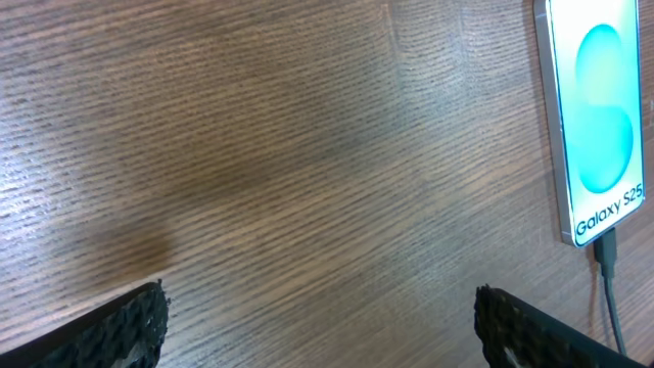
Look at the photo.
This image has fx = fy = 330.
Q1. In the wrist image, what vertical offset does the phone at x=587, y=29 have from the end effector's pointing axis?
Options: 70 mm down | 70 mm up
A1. 70 mm up

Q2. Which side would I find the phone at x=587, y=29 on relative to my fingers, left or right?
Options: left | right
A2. right

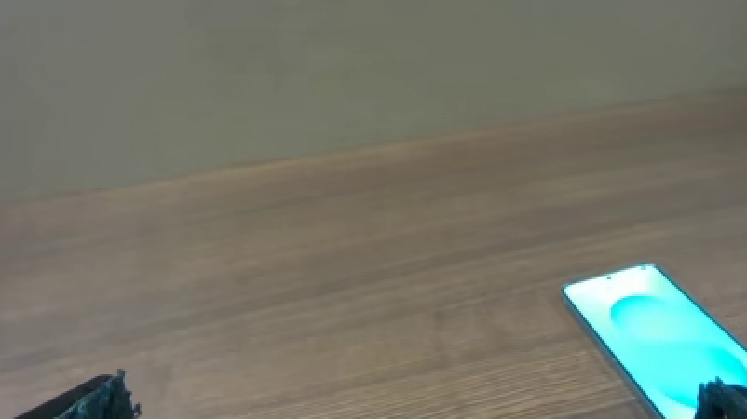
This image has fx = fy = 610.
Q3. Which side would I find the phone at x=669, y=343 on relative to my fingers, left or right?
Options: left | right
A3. right

